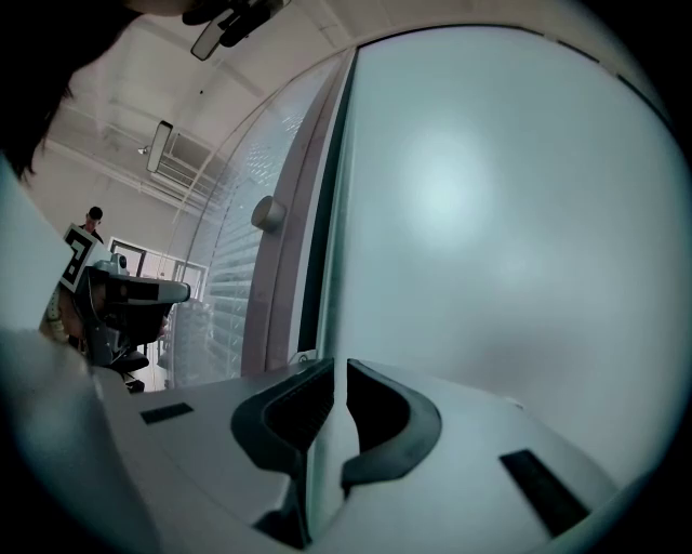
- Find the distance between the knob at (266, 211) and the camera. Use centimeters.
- I'd estimate 13.2 centimeters.
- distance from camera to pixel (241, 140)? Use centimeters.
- 44.0 centimeters.
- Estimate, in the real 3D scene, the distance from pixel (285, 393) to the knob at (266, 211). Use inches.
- My estimate is 5.5 inches.
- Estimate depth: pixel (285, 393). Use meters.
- The camera is 0.063 meters from pixel (285, 393).
